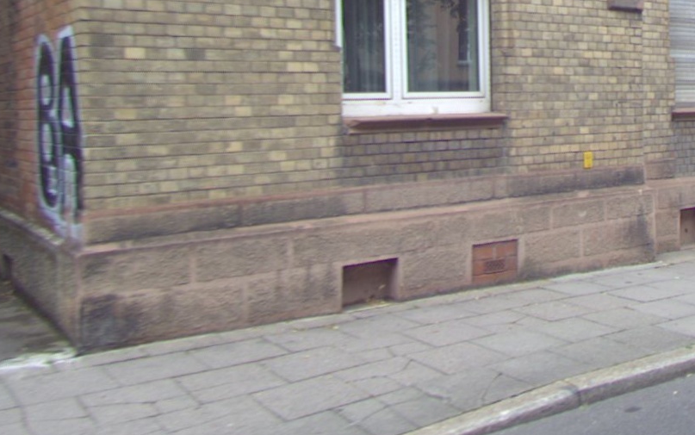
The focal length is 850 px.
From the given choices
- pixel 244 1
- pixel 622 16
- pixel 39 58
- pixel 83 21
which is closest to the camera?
pixel 83 21

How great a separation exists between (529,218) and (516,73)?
1.25 m

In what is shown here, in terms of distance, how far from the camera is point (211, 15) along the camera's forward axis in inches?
240

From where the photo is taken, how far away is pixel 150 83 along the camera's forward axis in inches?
234

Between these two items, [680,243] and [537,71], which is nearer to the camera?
[537,71]

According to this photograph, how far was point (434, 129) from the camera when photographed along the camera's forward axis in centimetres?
704

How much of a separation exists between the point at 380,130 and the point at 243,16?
4.42 feet

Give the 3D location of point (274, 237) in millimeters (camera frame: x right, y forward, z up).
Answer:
(-497, 6403, -127)

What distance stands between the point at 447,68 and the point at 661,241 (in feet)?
10.1

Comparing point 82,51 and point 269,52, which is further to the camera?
point 269,52

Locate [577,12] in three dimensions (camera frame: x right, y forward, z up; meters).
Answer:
(2.15, 7.72, 1.84)

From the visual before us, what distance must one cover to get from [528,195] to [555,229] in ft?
1.38

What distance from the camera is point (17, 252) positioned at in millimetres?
7613

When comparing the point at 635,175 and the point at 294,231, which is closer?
the point at 294,231

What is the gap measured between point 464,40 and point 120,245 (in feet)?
12.1

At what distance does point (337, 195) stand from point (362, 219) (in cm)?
26

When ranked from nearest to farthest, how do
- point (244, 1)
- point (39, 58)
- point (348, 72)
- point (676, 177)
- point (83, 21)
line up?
point (83, 21)
point (244, 1)
point (39, 58)
point (348, 72)
point (676, 177)

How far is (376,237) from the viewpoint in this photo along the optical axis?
22.3 ft

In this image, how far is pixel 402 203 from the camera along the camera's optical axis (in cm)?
696

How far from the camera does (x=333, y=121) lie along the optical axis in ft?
21.6

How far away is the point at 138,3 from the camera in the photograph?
19.2ft

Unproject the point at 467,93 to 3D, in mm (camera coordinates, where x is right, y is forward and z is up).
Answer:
(1046, 7459, 1041)

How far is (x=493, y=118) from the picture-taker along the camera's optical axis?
728 cm
